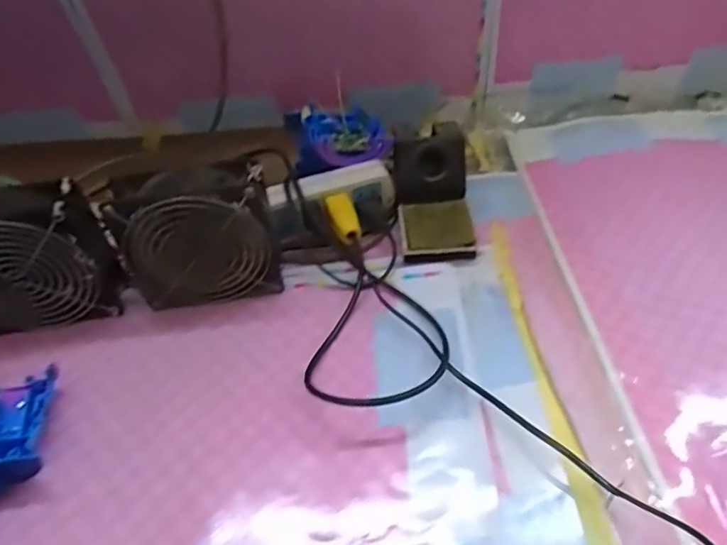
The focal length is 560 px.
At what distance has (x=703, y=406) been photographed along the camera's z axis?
1.281 ft

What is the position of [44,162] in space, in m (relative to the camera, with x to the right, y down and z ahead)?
(-0.348, -0.121, 0.641)

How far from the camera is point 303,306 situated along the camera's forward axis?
505 millimetres

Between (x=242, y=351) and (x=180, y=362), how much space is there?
0.162 ft

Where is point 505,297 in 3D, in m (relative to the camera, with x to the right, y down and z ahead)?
(0.127, 0.022, 0.492)

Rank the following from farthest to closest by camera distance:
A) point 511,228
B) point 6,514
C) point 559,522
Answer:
point 511,228 > point 6,514 > point 559,522

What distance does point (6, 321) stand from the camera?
498mm

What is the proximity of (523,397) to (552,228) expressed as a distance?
20.5 centimetres

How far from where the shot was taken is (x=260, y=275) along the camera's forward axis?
1.639 ft

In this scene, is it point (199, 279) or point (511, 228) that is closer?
point (199, 279)

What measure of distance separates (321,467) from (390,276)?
0.607 ft

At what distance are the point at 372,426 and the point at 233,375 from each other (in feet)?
0.402

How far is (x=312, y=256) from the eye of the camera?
53.7 centimetres

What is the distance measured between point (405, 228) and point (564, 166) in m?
0.219

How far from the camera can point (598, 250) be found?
1.692ft

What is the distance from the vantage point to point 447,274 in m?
0.512

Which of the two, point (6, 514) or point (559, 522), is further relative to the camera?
point (6, 514)

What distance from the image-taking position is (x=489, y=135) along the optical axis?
67.5 cm

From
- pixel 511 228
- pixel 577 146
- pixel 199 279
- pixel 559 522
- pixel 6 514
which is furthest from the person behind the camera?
pixel 577 146

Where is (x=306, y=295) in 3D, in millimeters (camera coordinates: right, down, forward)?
(-52, 21, 517)

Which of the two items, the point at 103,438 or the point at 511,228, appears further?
the point at 511,228

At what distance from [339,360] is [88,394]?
0.639 feet

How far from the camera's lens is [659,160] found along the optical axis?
1.960ft
